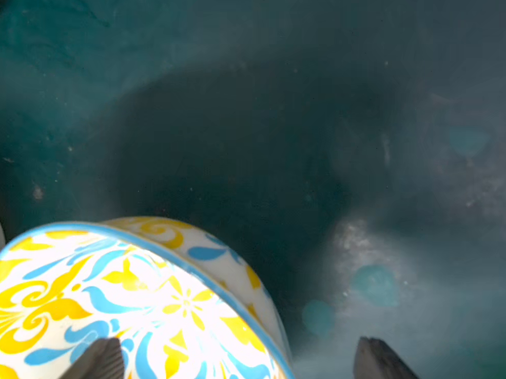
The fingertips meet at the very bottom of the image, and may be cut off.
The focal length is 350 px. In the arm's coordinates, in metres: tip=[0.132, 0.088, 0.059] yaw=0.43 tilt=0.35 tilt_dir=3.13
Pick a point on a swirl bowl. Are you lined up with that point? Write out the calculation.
Swirl bowl: pixel (126, 290)
Where the gripper would land: (279, 252)
Gap right in the image ~ -0.054 m
Gap up in the image ~ -0.007 m
Image right, in the arm's axes = (cos(yaw), sin(yaw)) = (cos(0.43), sin(0.43)) = (0.909, 0.417)
Image up, in the arm's axes = (-sin(yaw), cos(yaw)) = (-0.417, 0.909)
Move = gap right * image right + gap up * image up = -0.054 * (0.909, 0.417) + (-0.007) * (-0.417, 0.909) = (-0.046, -0.029) m
Target = tip + move = (0.132, 0.088) + (-0.046, -0.029) = (0.086, 0.059) m
Length of the move = sqrt((-0.046)**2 + (-0.029)**2) = 0.054 m
Lined up (within 0.02 m)? 0.054 >= 0.02, so no
